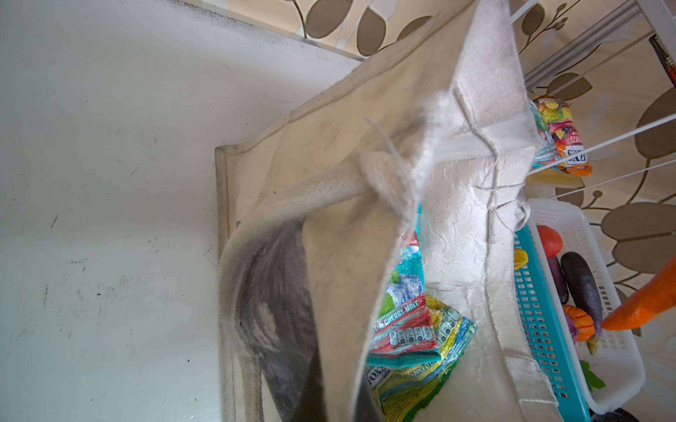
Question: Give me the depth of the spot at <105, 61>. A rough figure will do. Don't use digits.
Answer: three hundred seven millimetres

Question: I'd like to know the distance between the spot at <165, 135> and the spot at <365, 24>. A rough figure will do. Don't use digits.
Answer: four hundred forty millimetres

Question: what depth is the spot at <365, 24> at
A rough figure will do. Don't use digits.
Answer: four hundred ninety-seven millimetres

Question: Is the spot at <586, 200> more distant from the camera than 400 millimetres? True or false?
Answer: true

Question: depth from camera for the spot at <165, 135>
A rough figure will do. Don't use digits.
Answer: three hundred twelve millimetres

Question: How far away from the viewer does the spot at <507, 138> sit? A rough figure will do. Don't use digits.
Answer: one hundred sixty-two millimetres

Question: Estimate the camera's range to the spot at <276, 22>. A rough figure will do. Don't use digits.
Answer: four hundred sixty-six millimetres

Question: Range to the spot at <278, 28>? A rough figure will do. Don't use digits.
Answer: four hundred seventy-two millimetres

